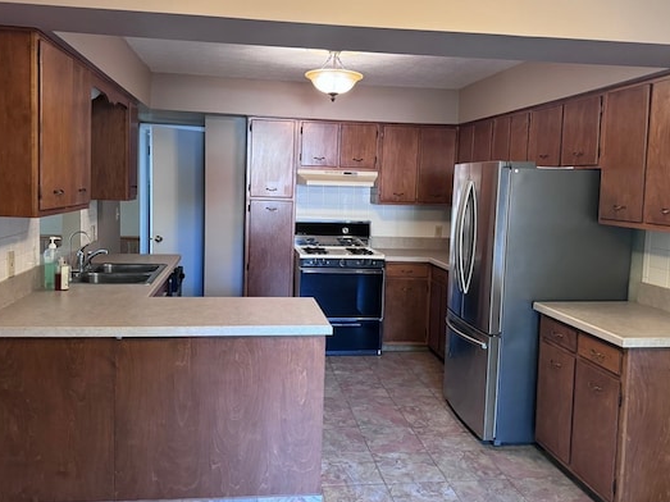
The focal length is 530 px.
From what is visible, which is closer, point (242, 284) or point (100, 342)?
point (100, 342)

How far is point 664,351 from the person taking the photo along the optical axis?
2.52 meters

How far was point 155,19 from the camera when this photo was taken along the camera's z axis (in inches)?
76.5

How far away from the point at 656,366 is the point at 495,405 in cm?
98

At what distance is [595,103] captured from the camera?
3.19 metres

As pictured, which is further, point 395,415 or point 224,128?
point 224,128

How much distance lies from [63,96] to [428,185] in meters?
3.56

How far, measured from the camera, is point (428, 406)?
3847 mm

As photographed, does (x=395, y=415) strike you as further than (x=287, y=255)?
No

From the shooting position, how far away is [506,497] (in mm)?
2759

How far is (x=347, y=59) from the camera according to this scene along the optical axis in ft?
12.9

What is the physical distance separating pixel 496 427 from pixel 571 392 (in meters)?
0.57

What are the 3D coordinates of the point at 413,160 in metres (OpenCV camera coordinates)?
(0.75, -0.87, 5.16)

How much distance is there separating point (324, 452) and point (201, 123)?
361cm

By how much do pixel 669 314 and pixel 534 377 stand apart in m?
0.78

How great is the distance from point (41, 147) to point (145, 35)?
2.11 ft

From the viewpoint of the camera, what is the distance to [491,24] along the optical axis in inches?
81.9

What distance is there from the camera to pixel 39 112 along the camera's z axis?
2.13 meters

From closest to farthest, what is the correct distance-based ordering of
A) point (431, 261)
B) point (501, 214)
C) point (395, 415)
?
point (501, 214) < point (395, 415) < point (431, 261)

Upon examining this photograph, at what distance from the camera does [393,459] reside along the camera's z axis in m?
3.08

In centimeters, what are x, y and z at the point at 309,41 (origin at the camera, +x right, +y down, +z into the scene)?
(-11, -88, 222)

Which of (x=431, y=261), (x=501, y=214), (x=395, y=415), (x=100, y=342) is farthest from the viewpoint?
(x=431, y=261)

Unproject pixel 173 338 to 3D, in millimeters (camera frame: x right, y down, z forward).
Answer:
(-706, 383, 2309)
